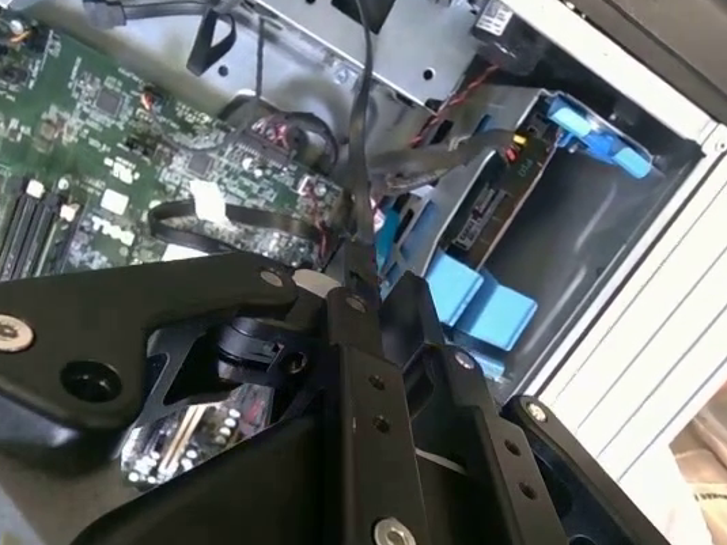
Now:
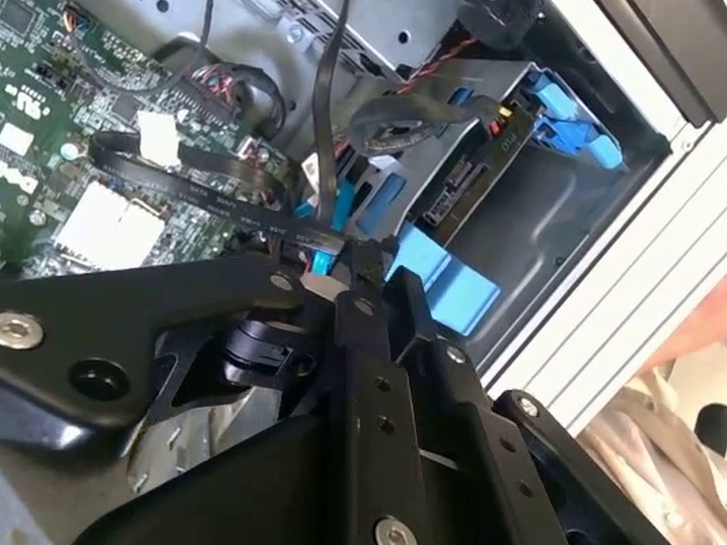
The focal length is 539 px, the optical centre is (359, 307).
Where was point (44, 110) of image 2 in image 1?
[134, 175]
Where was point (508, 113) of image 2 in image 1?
[523, 140]
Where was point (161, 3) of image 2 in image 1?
[221, 69]
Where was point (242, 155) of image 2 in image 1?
[301, 193]
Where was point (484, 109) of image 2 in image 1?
[497, 140]
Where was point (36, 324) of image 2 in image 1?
on the gripper
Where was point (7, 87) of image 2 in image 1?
[105, 160]
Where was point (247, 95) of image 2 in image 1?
[304, 136]
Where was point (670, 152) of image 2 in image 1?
[703, 155]
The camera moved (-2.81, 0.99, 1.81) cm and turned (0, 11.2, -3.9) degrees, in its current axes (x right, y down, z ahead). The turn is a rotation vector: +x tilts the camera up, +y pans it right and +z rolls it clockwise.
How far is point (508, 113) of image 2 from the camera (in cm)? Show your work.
In image 1: (523, 140)
Lens distortion: small
Without the rotation = (523, 140) rotated by (0, -11.2, 3.9) degrees = (423, 154)
Shift in x = 423 - 508 = -85 px
Pixels from centre = 423 - 359 = 64 px
Depth = (focal length * move right - pixels from centre * move ahead) / shift = (539 * (-2.81) - 64 * 1.81) / (-85) = (-1514.59 - 115.84) / (-85) = -1630.43 / (-85) = 19.2 cm
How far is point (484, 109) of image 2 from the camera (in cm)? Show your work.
In image 1: (497, 140)
Lens distortion: small
Without the rotation = (497, 140) rotated by (0, -11.2, 3.9) degrees = (399, 151)
Shift in x = 399 - 484 = -85 px
Pixels from centre = 399 - 359 = 40 px
Depth = (focal length * move right - pixels from centre * move ahead) / shift = (539 * (-2.81) - 40 * 1.81) / (-85) = (-1514.59 - 72.4) / (-85) = -1586.99 / (-85) = 18.7 cm
